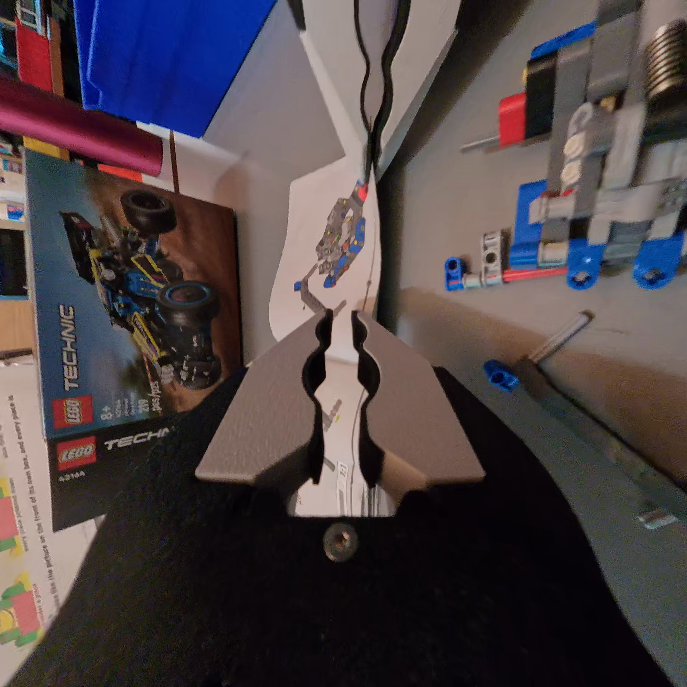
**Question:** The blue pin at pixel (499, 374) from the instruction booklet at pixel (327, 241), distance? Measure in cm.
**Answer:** 13.1

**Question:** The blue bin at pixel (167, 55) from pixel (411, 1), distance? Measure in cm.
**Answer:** 25.5

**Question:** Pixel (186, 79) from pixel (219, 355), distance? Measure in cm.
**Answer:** 25.7

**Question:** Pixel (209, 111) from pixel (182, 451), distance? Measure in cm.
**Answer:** 37.4

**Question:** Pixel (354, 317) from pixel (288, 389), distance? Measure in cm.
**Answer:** 5.4

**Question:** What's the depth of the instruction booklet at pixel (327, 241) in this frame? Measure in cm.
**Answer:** 19.1

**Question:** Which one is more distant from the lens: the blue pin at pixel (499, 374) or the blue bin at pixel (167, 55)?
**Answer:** blue bin

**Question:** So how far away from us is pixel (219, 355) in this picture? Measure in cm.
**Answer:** 27.3

